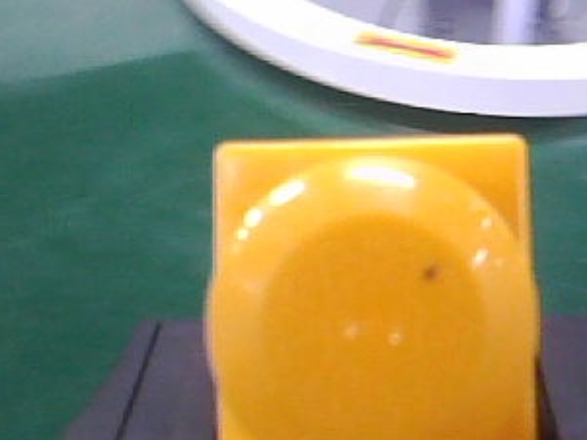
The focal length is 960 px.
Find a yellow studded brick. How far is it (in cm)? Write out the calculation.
Pixel: (373, 341)
Endpoints: (216, 385), (539, 383)
Apparent size = √((539 − 216)² + (385 − 383)²) = 323 px
Physical size ≈ 3.3 cm
Distance from the camera = focal length × physical size ÷ apparent size = 960 × 3.3 ÷ 323 = 9.8 cm
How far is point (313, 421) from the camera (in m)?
0.093
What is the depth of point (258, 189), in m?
0.101
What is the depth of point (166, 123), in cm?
66.4
